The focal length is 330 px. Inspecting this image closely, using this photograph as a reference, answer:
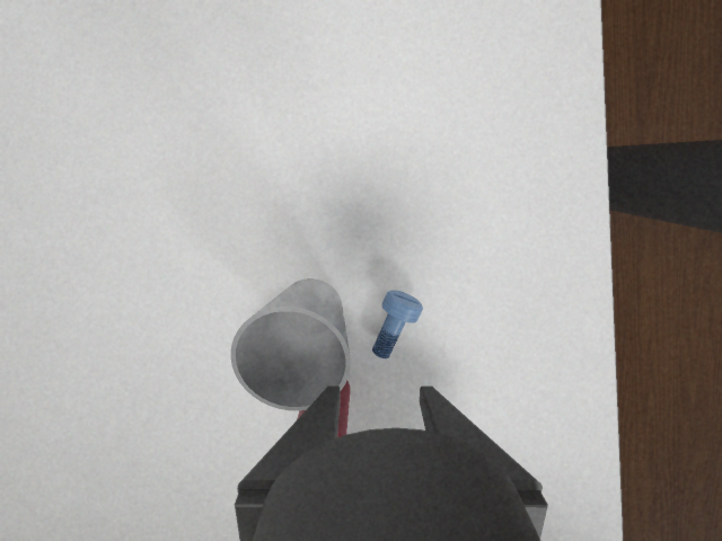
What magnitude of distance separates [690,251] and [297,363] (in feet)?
4.022

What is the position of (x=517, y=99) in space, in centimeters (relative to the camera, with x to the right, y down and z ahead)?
(10.6, -11.6, 22.7)

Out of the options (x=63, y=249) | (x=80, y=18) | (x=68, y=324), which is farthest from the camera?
(x=68, y=324)

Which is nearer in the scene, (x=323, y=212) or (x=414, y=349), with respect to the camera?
(x=323, y=212)

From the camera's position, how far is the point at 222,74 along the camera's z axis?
0.226 metres

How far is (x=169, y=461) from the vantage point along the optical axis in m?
0.334

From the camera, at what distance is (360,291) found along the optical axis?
0.895ft

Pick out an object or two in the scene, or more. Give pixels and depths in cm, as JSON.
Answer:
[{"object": "cup", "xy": [293, 346], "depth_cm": 26.3}, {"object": "bolt", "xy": [398, 313], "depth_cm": 24.6}]

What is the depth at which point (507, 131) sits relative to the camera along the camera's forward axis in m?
0.233

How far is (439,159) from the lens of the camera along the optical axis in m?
0.240

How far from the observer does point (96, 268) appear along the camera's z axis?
0.893 ft

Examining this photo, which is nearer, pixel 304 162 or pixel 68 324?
pixel 304 162

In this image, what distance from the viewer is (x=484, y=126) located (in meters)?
0.232

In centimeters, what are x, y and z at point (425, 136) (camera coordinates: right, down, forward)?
(4.6, -9.4, 23.5)

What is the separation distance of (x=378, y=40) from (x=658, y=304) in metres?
1.216

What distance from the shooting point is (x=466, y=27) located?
215mm

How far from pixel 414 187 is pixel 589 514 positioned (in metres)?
0.380

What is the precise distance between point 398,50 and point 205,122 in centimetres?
14.1
